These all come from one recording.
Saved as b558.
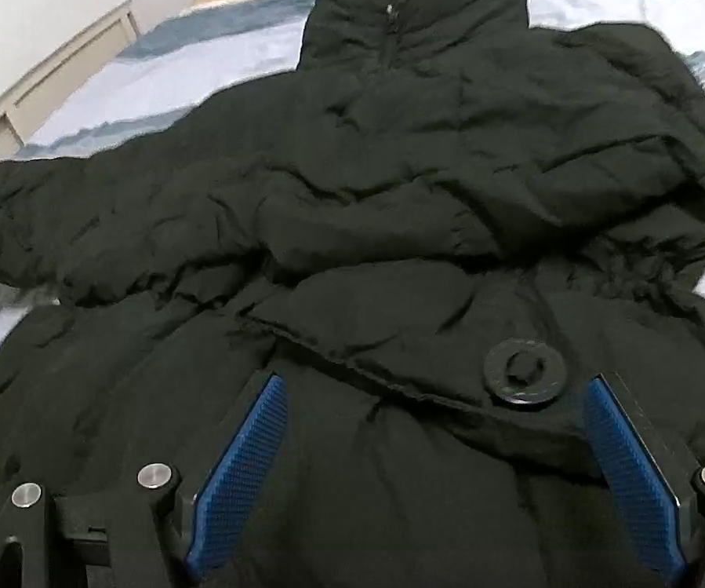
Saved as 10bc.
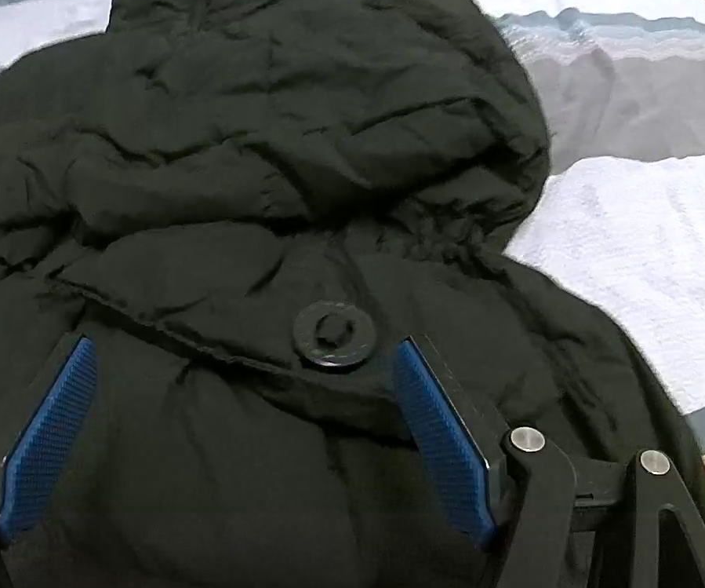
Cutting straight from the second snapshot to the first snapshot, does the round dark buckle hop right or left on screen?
right
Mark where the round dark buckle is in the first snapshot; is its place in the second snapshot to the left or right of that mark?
left
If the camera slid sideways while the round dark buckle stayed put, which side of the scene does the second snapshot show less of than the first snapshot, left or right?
left
